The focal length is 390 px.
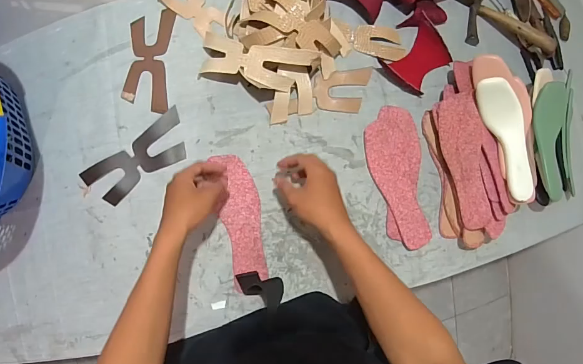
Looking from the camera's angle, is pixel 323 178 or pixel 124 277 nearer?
pixel 323 178

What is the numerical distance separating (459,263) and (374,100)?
1.129ft

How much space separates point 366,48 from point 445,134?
21.3cm

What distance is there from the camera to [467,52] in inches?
28.55

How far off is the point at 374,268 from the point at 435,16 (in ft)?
1.696

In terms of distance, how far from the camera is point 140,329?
0.404 metres

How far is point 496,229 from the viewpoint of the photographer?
25.76 inches

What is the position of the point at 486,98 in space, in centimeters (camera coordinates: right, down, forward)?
(35.3, -15.3, 62.0)

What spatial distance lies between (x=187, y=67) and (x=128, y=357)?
1.622ft

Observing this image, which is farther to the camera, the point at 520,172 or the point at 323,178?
the point at 520,172

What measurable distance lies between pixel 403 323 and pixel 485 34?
630 millimetres

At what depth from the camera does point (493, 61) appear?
62.7cm

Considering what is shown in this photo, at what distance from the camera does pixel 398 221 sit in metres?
0.668

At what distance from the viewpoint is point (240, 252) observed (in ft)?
2.121

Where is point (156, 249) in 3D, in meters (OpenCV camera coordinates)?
(-0.173, 0.086, 0.471)

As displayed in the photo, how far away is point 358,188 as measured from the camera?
67.4 cm

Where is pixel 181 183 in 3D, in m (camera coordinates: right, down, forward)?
(-0.155, 0.002, 0.532)

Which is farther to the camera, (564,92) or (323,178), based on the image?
(564,92)

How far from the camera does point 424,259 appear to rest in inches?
26.65

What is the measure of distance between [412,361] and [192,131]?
504 millimetres

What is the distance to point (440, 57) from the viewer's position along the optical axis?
27.14 inches
